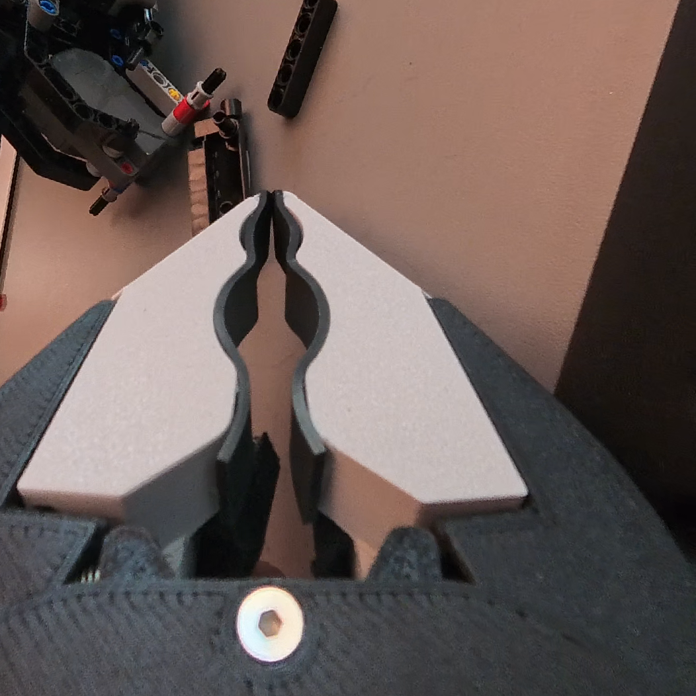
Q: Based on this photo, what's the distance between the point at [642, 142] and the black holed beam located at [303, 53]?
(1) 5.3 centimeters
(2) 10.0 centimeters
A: 2
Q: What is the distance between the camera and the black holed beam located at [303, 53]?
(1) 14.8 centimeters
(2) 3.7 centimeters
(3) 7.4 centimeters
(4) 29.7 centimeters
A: 1
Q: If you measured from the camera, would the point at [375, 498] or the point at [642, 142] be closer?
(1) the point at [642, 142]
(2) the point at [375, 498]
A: 2
